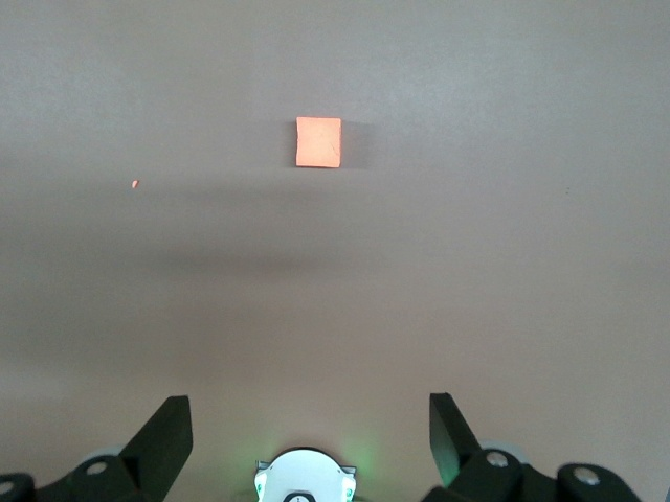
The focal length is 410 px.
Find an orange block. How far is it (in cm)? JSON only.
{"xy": [319, 135], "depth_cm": 57.1}
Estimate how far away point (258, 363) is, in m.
0.701
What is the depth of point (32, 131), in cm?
60.4
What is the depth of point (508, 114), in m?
0.572
